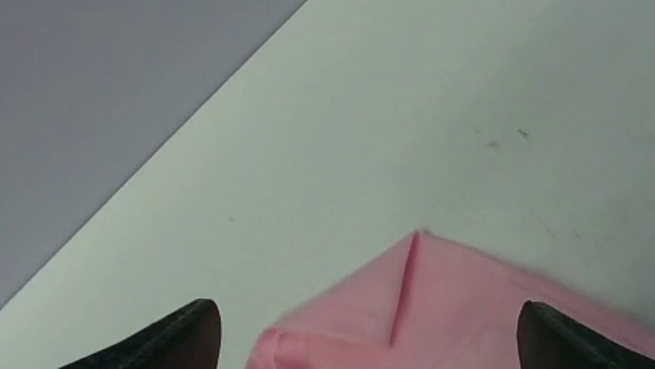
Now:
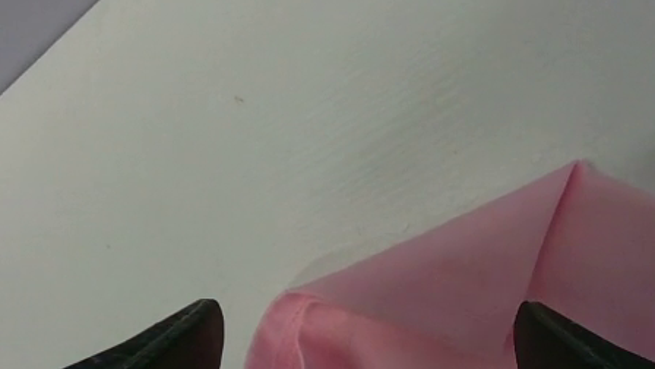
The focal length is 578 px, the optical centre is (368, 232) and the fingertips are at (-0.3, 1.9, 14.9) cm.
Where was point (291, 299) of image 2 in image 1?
[269, 334]
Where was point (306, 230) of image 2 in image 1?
[275, 292]
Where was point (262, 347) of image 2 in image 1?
out of view
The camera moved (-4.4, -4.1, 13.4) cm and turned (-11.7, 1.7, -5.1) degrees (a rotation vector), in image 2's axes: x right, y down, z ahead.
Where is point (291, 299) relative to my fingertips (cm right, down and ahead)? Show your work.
Match in image 1: (269, 334)
Lens distortion: small
Corrected for the turn = (269, 334) rotated by (11.7, -1.7, 5.1) degrees = (249, 205)
Disparity in y = 205 - 299 = -94 px
Pixels from centre = 205 - 232 = -27 px
Depth = (focal length · move down - pixels from centre · move ahead) / disparity = (578 · (-4.1) - (-27) · 13.4) / (-94) = (-2369.8 - (-361.8)) / (-94) = -2008 / (-94) = 21.4 cm
Right of the camera = (x - centre x) · depth / focal length = (291 - 368) · 21.4 / 578 = -2.9 cm
Down from the camera = (y - centre y) · depth / focal length = (299 - 232) · 21.4 / 578 = 2.5 cm
From the fingertips = (right, down, depth) - fingertips = (-2.9, 2.5, 21.4) - (-0.3, 1.9, 14.9) = (-2.6, 0.6, 6.5) cm
Between the fingers? no
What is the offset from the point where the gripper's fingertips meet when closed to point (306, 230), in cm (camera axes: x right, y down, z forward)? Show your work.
Match in image 1: (275, 292)
Lens distortion: small
Corrected for the turn = (275, 292) rotated by (11.7, -1.7, 5.1) degrees = (257, 164)
Disparity in y = 164 - 230 = -66 px
Pixels from centre = 164 - 232 = -68 px
Depth = (focal length · move down - pixels from centre · move ahead) / disparity = (578 · (-4.1) - (-68) · 13.4) / (-66) = (-2369.8 - (-911.2)) / (-66) = -1458.6 / (-66) = 22.1 cm
Right of the camera = (x - centre x) · depth / focal length = (306 - 368) · 22.1 / 578 = -2.4 cm
Down from the camera = (y - centre y) · depth / focal length = (230 - 232) · 22.1 / 578 = -0.1 cm
From the fingertips = (right, down, depth) - fingertips = (-2.4, -0.1, 22.1) - (-0.3, 1.9, 14.9) = (-2.1, -2.0, 7.2) cm
Between the fingers? no
